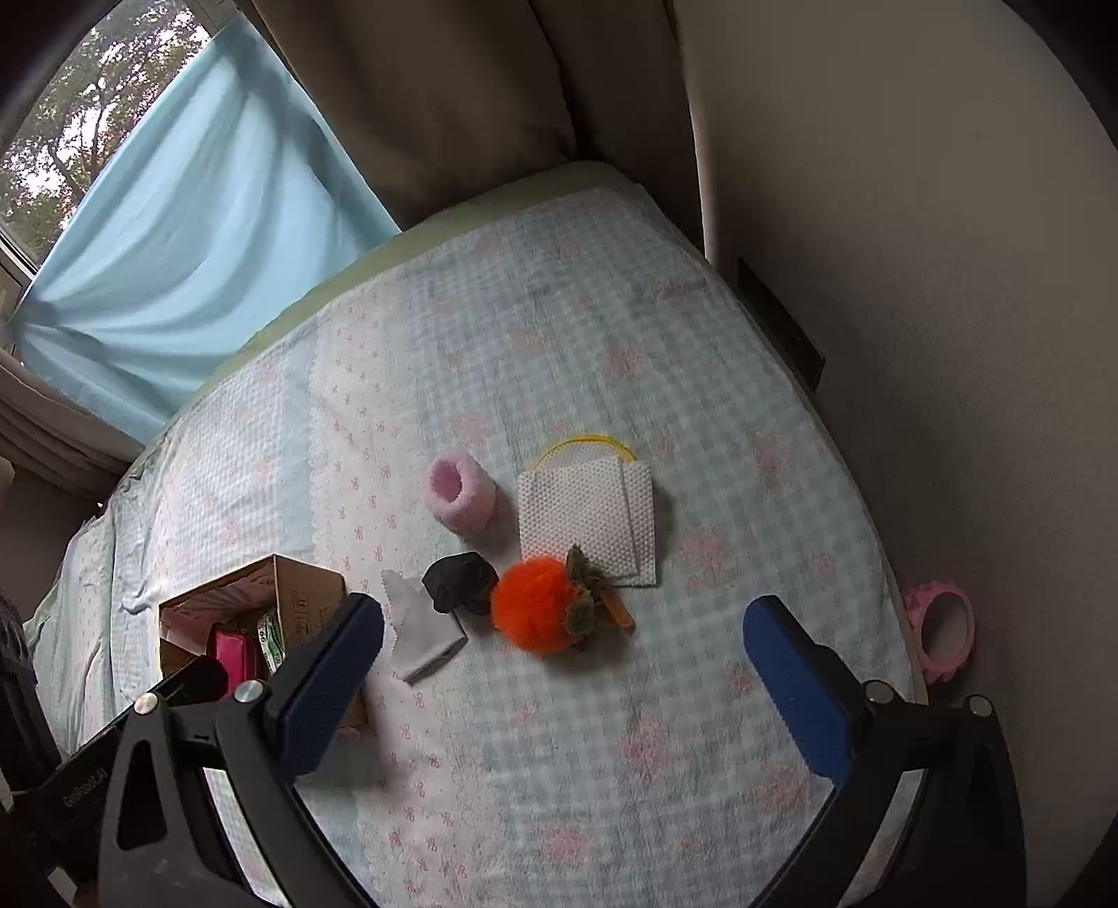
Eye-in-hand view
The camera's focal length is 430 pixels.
From what you can see, is the pink fuzzy roll near (460, 493) narrow enough to fit between fingers opened to 3cm? Nope
Hey, how would you shift the pink fuzzy roll near (460, 493) so it ends up where the cardboard box near (305, 594) is? Use the camera's left/right, up/down and forward/back. I need it in cm. 16.2 left, 9.9 down, 0.2 back
